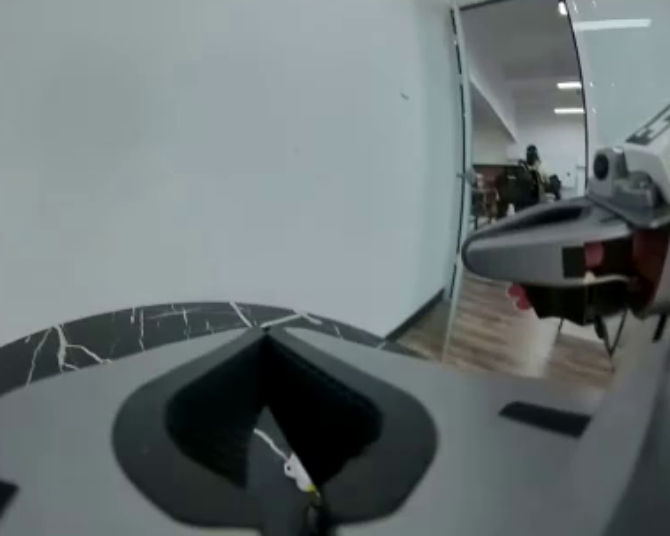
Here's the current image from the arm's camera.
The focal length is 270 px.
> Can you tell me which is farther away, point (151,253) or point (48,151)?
point (151,253)
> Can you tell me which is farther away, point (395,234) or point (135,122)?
point (395,234)
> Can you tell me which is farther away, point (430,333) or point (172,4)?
point (430,333)
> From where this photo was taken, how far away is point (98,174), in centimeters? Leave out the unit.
35.4
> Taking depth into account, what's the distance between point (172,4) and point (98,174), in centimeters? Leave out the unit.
43.4
